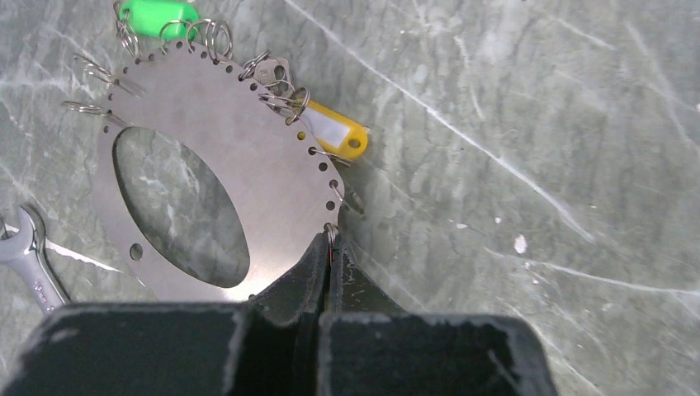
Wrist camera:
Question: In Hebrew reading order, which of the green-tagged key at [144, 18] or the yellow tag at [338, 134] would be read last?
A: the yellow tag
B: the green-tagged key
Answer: B

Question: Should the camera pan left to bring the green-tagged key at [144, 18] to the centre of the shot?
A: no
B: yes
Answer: B

